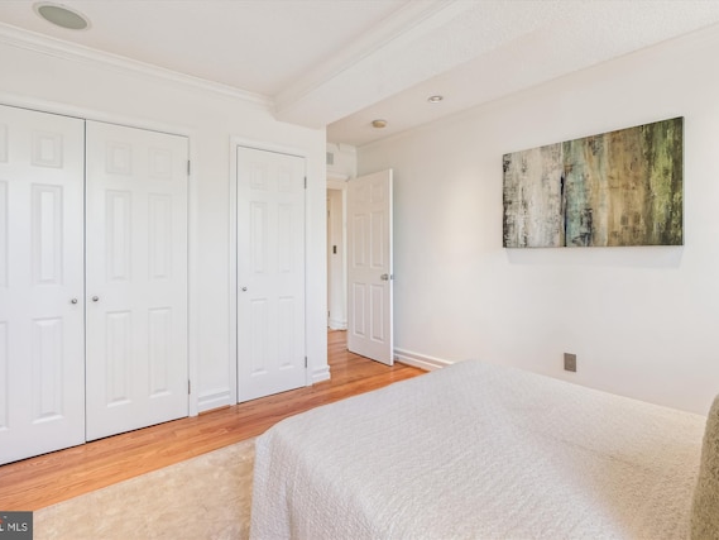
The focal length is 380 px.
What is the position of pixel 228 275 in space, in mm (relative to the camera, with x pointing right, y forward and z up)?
(-995, 2838, -38)

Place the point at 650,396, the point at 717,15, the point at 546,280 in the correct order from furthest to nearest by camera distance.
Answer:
the point at 546,280 → the point at 650,396 → the point at 717,15

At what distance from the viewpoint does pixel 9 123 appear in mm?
2019

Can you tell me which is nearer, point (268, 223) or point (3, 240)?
point (3, 240)

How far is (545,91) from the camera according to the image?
9.27ft

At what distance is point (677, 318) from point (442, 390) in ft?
5.71

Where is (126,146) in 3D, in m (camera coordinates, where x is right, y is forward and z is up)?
(-1.49, 2.39, 0.79)

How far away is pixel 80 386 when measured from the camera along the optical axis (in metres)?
2.26

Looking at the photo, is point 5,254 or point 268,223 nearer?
point 5,254

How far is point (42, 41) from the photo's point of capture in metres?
2.08

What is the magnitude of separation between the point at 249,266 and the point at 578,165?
2.48 meters

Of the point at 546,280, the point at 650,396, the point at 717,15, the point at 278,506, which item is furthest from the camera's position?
the point at 546,280

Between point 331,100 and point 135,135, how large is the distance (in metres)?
1.32

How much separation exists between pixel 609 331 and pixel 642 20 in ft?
5.93

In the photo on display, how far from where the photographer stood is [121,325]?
2.41 m

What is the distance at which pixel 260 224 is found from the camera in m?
2.99

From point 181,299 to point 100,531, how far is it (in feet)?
4.63

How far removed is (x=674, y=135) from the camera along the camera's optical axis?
7.39ft

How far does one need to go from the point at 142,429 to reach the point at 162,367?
409mm

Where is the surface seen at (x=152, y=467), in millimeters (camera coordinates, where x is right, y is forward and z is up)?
(-1127, 2030, -1070)

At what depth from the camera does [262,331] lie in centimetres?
304

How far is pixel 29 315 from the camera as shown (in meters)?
2.10
